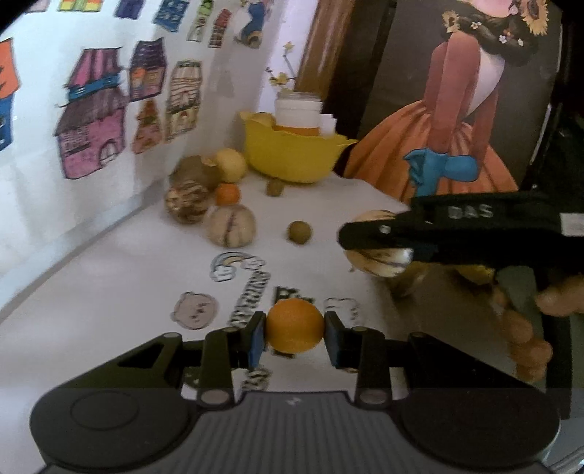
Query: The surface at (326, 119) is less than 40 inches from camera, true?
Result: yes
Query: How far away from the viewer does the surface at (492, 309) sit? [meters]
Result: 0.290 meters
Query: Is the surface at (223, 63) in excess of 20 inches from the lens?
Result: no
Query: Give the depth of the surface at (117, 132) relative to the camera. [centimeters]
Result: 19.3 centimeters
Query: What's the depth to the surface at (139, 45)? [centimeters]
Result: 16.0 centimeters
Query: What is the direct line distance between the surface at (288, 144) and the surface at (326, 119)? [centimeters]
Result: 14.4 centimeters
